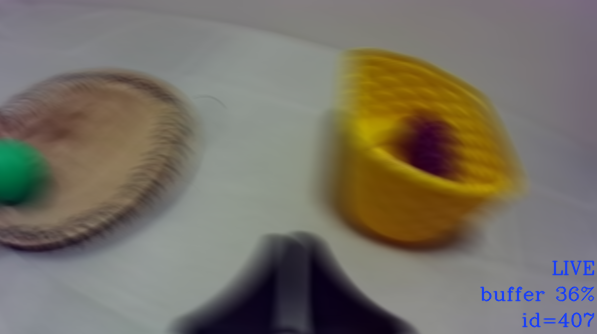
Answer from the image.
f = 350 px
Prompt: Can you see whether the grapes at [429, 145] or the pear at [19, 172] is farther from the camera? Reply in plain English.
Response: The grapes, by depth.

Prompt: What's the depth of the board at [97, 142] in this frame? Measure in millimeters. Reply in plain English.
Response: It's 344 mm away.

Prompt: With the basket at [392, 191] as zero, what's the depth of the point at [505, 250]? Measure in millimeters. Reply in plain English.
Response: Close to 75 mm.

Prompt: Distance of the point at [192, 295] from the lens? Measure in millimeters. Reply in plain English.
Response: That's 254 mm.

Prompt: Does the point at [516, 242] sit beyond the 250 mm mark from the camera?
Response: yes

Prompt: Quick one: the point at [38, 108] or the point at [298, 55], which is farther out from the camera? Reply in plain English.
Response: The point at [298, 55], by depth.

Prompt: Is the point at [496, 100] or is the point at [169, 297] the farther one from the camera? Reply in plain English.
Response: The point at [496, 100] is further.

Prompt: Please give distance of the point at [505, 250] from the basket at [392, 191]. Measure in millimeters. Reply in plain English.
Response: Roughly 196 mm in a straight line.

